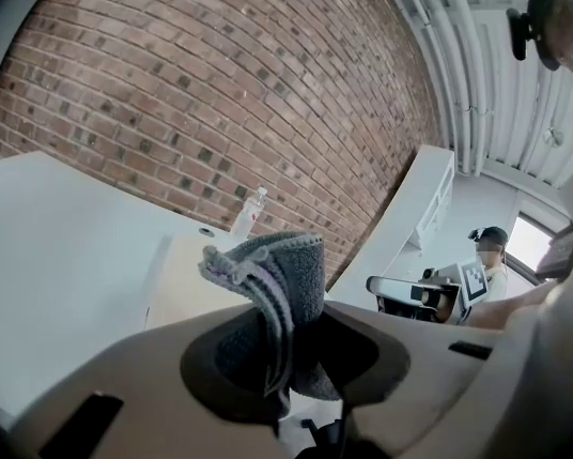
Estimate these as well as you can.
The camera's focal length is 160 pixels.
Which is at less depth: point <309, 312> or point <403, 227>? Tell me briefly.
Of point <309, 312> and point <403, 227>, nearest the camera position is point <309, 312>.
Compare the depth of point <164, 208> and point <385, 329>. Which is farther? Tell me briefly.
Between point <164, 208> and point <385, 329>, the one lying at greater depth is point <164, 208>.
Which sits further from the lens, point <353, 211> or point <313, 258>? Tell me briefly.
From the camera's viewpoint, the farther of point <313, 258> and point <353, 211> is point <353, 211>.
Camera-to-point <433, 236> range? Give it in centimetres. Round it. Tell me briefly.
The distance from the camera to point <433, 236> is 144 centimeters.
